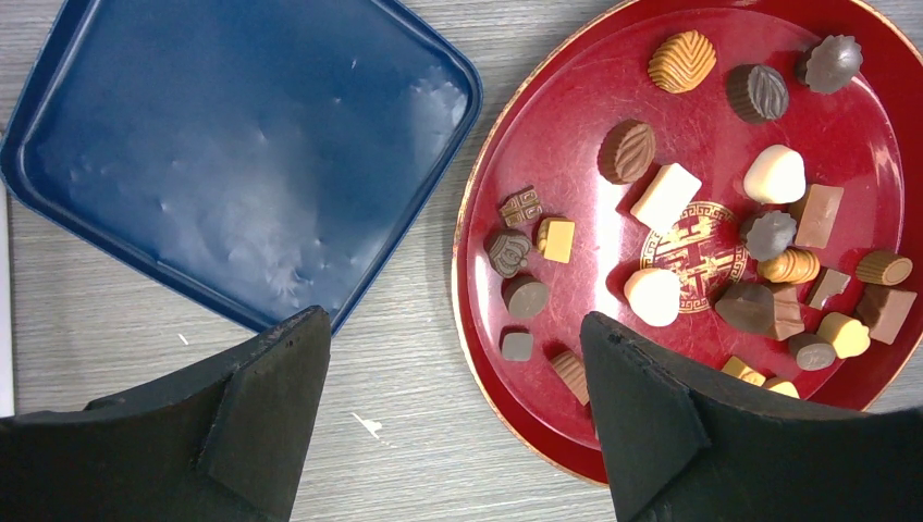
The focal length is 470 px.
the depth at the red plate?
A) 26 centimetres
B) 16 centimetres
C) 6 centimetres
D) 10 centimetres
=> A) 26 centimetres
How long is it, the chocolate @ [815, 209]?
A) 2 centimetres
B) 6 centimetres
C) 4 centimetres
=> C) 4 centimetres
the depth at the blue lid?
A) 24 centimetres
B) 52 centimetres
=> A) 24 centimetres
